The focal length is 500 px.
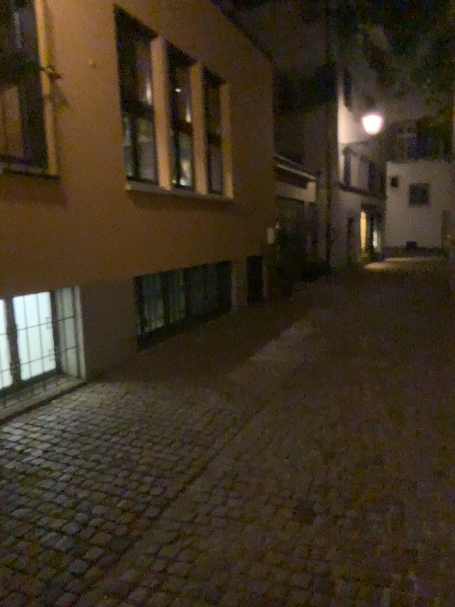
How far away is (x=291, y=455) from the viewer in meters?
3.43

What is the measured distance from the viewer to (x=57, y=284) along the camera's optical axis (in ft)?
15.7

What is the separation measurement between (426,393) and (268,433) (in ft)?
5.31

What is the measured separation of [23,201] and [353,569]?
3.77 metres

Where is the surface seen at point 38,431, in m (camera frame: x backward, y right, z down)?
(-3.92, -1.49, 1.07)

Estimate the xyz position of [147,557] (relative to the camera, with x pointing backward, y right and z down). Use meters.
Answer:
(-2.45, -0.39, 1.29)

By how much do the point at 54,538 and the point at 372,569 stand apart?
1.61 metres

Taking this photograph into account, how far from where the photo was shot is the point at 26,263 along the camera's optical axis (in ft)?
14.5

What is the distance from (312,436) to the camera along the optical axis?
12.2ft

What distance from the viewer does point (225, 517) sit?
2734 millimetres

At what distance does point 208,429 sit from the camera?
3945 mm

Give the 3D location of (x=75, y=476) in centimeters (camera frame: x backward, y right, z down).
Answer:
(-324, -98, 117)

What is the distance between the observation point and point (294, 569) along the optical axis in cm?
228

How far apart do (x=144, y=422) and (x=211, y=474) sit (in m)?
1.05

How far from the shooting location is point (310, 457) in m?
3.38

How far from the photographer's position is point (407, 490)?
2883 mm
